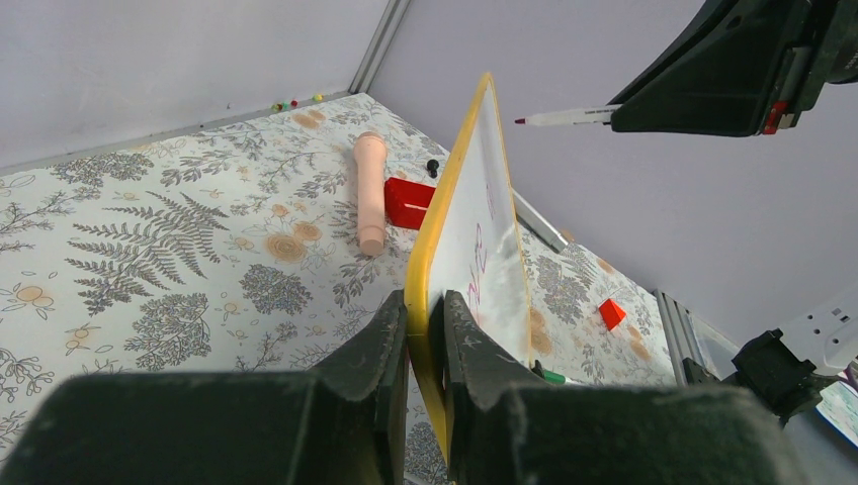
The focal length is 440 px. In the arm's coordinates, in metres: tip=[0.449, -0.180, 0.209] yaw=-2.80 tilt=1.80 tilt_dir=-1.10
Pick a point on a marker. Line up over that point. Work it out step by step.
Marker: pixel (582, 115)
Where the gripper would land: (424, 301)
Gap right in the picture ≈ 0.084 m
Gap up in the picture ≈ 0.168 m
Picture right, in the arm's axes = (cos(yaw), sin(yaw)) = (cos(-2.80), sin(-2.80)) = (-0.942, -0.335)
Picture up, in the arm's axes = (-sin(yaw), cos(yaw)) = (0.335, -0.942)
Move = gap right * picture right + gap up * picture up = 0.084 * (-0.942, -0.335) + 0.168 * (0.335, -0.942) = (-0.023, -0.186) m
Goal = tip + move = (0.449, -0.180) + (-0.023, -0.186) = (0.426, -0.366) m
Distance to move = sqrt((-0.023)^2 + (-0.186)^2) = 0.187 m
Lined up before the move (within 0.02 m)? 0.187 >= 0.02, so no
